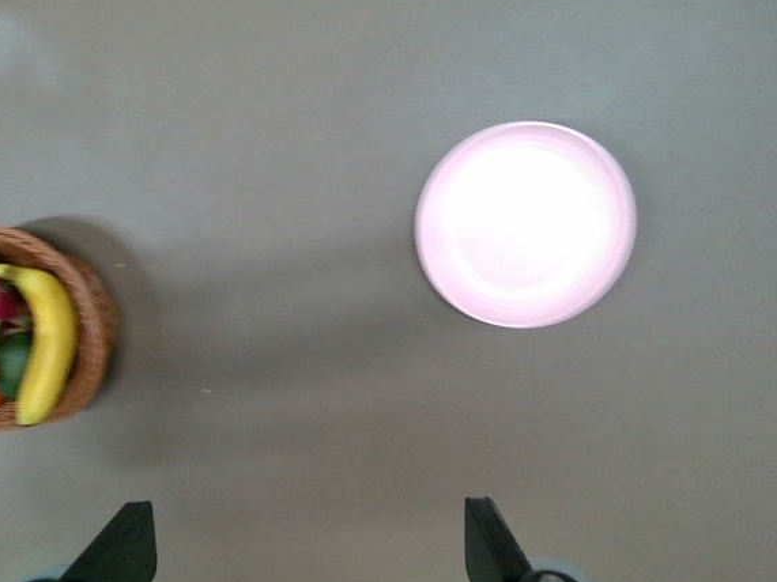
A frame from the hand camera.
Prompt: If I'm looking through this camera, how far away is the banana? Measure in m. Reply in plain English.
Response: The depth is 0.612 m.

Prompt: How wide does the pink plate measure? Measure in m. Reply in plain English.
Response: Best guess: 0.202 m.

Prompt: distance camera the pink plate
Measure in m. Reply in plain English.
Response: That's 0.518 m.

